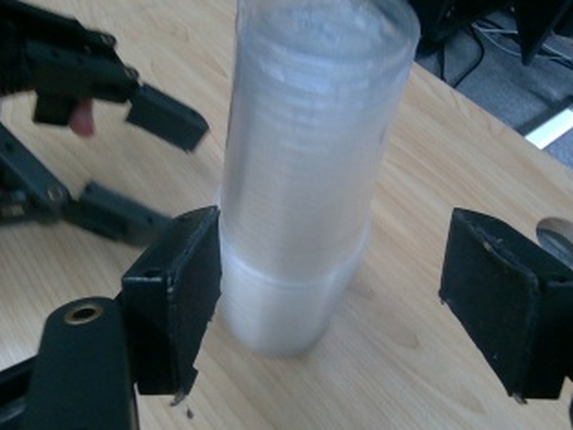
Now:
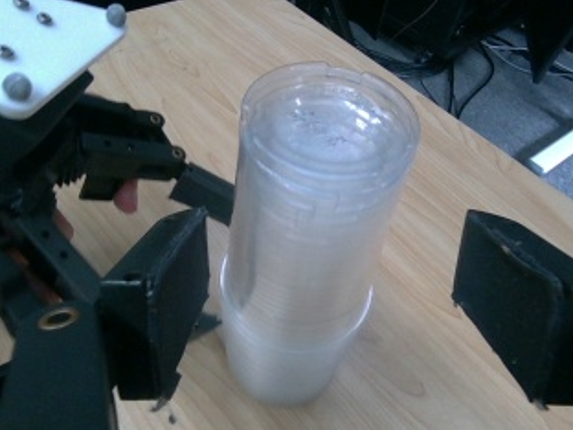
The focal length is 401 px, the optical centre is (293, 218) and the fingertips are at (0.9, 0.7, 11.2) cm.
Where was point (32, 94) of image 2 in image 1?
out of view
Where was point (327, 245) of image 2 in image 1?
[326, 152]
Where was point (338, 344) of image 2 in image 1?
[336, 277]
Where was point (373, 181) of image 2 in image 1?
[373, 74]
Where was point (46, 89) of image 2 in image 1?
out of view
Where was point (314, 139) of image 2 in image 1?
[313, 35]
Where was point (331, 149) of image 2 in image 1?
[330, 45]
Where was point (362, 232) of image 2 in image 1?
[362, 138]
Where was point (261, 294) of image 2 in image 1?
[256, 218]
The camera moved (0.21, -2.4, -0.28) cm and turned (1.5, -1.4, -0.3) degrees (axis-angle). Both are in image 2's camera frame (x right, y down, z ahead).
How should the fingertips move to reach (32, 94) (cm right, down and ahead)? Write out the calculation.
Match in image 1: out of view, so can't triangulate
Depth ≈ 10.6 cm
Right of the camera = (x - centre x) × depth / focal length = (32 - 293) × 10.6 / 401 = -6.9 cm
Down from the camera = (y - centre y) × depth / focal length = (94 - 218) × 10.6 / 401 = -3.3 cm
From the fingertips = (right, down, depth) - fingertips = (-6.9, -3.3, 10.6) - (0.9, 0.7, 11.2) = (-7.8, -4.0, -0.6) cm
If I closed now, would that point be between the fingertips? no
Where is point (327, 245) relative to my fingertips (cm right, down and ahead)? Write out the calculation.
Match in image 1: (326, 152)
Lens distortion: small
Without the rotation = (326, 152) rotated by (-1.5, 1.4, 0.3) degrees = (336, 163)
Shift in y = 163 - 245 = -82 px
Pixels from centre = 163 - 218 = -55 px
Depth = (focal length × move down - pixels from centre × move ahead) / shift = (401 × (-2.4) - (-55) × (-0.28)) / (-82) = (-962.4 - 15.4) / (-82) = -977.8 / (-82) = 11.9 cm
Right of the camera = (x - centre x) × depth / focal length = (327 - 293) × 11.9 / 401 = 1.0 cm
Down from the camera = (y - centre y) × depth / focal length = (245 - 218) × 11.9 / 401 = 0.8 cm
From the fingertips = (right, down, depth) - fingertips = (1.0, 0.8, 11.9) - (0.9, 0.7, 11.2) = (0.1, 0.1, 0.7) cm
If I closed now, would that point be between the fingertips? maybe
